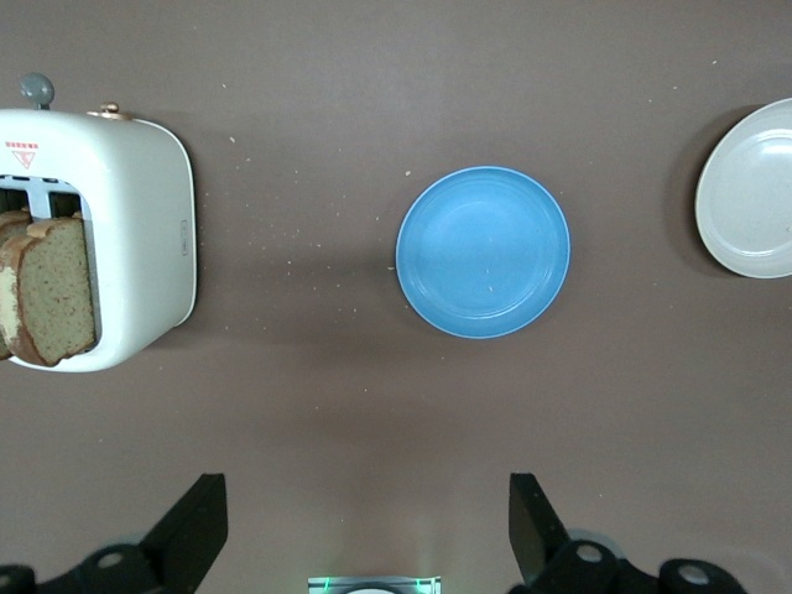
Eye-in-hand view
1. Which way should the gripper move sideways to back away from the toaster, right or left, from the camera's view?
Right
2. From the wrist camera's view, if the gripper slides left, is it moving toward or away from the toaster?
Toward
